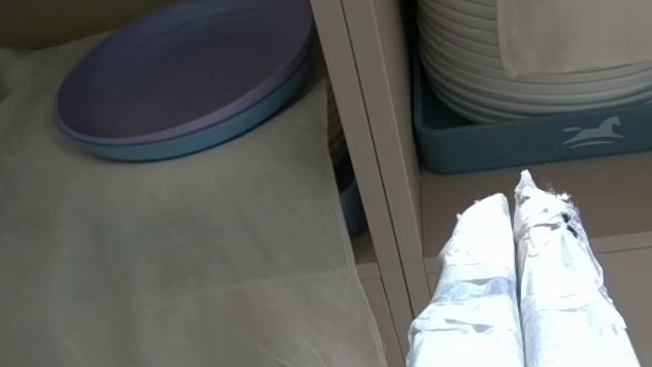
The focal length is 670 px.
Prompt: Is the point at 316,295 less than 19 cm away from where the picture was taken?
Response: No

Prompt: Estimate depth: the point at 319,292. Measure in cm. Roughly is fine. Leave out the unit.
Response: 46

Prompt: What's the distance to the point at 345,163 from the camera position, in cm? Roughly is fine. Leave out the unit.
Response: 46

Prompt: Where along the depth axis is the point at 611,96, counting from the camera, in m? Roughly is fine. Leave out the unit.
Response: 0.44

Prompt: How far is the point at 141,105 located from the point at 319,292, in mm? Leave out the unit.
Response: 186

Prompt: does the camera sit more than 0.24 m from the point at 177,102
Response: Yes

